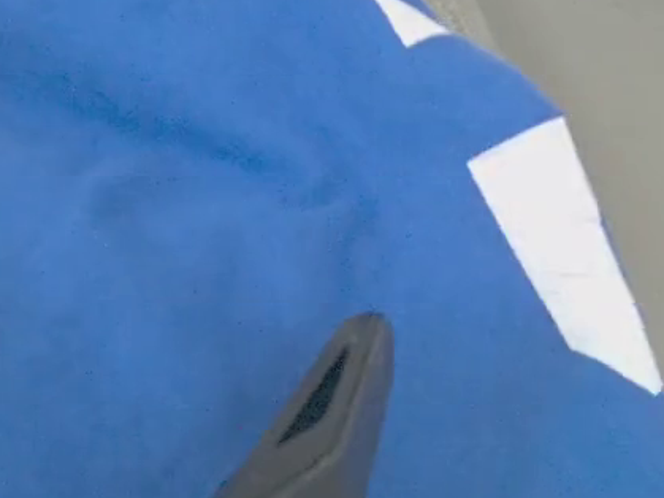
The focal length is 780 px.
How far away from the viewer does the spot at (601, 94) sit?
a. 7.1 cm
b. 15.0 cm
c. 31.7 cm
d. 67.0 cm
d
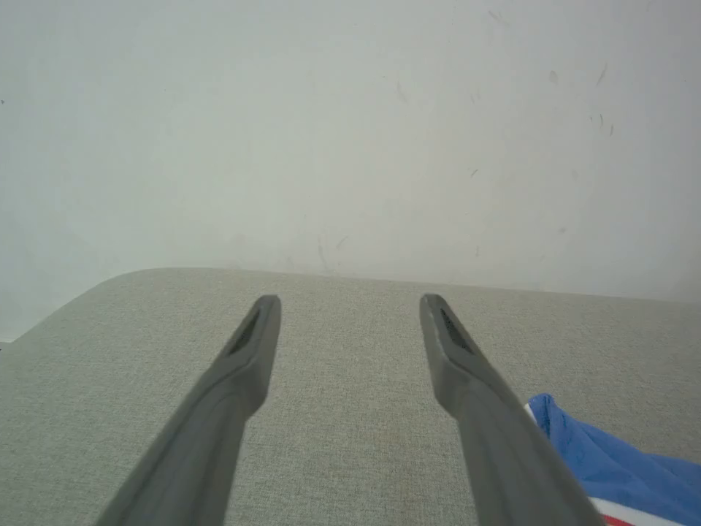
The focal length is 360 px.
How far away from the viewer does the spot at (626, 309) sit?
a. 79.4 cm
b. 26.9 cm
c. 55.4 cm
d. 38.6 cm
d
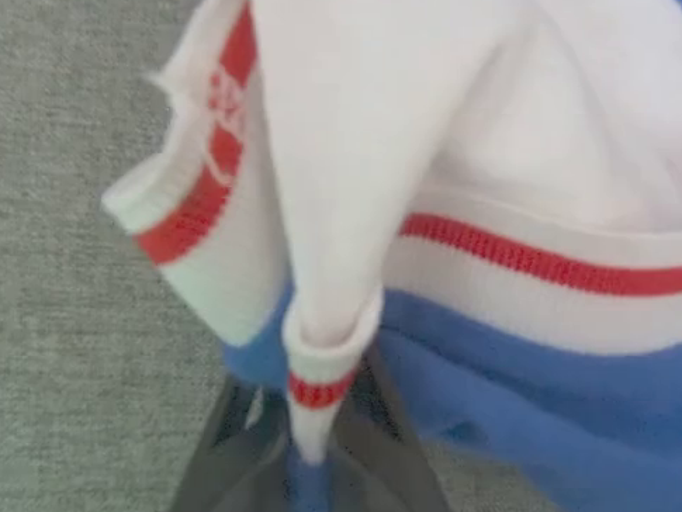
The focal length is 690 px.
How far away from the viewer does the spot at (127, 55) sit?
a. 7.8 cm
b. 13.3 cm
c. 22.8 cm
b
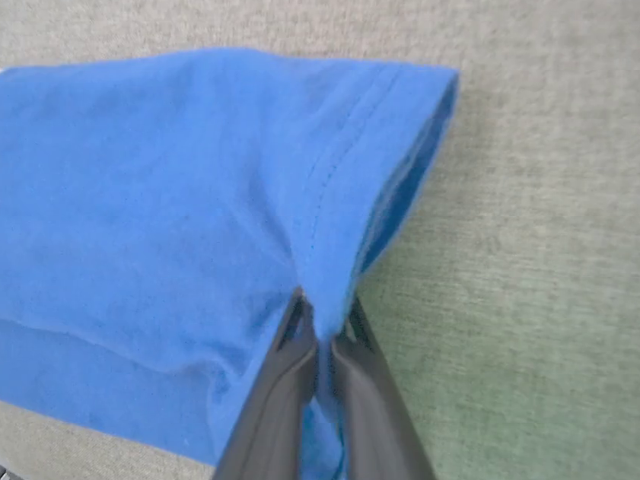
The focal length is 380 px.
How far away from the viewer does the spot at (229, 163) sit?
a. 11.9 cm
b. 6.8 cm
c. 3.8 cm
a
